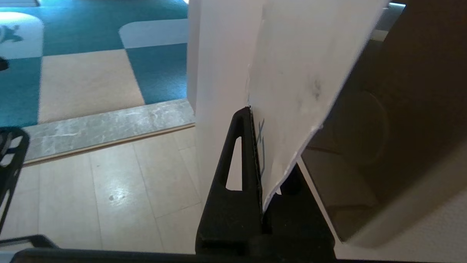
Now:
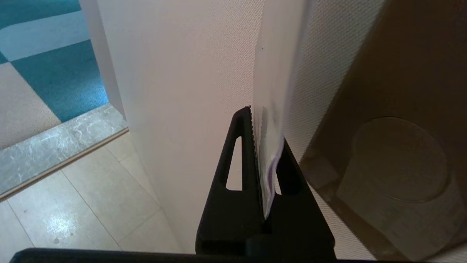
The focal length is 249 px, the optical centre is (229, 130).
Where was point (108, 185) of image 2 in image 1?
[164, 167]
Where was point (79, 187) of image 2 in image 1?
[141, 160]
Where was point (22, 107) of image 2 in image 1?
[121, 85]
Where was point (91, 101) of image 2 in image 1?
[172, 93]
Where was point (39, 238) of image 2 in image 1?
[100, 191]
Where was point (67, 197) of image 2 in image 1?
[129, 166]
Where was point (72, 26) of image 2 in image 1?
[177, 30]
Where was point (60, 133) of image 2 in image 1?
[141, 112]
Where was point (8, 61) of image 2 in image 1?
[124, 48]
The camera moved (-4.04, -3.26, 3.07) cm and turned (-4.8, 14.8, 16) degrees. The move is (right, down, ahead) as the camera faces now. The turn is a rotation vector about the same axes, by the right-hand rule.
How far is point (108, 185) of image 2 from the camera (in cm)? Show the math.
Match in image 1: (164, 167)
Lens distortion: small
Corrected for the turn = (164, 167) rotated by (4.8, -14.8, -16) degrees = (102, 176)
Shift in y = 176 - 185 = -9 px, too small to triangulate
Depth by eye ≈ 104.8 cm
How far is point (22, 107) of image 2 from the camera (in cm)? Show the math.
Match in image 1: (121, 85)
Lens distortion: small
Corrected for the turn = (121, 85) rotated by (4.8, -14.8, -16) degrees = (17, 101)
Shift in y = 101 - 107 = -6 px, too small to triangulate
Depth by eye ≈ 126.5 cm
